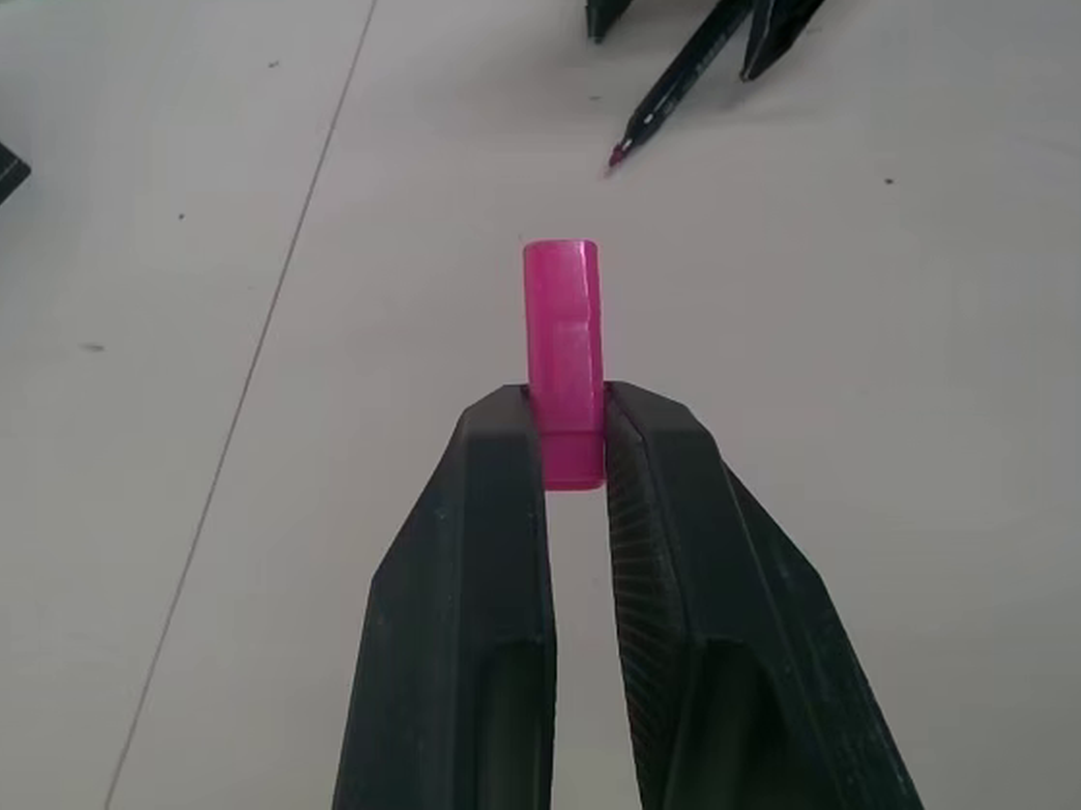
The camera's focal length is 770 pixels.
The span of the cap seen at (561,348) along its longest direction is 3.2 centimeters.
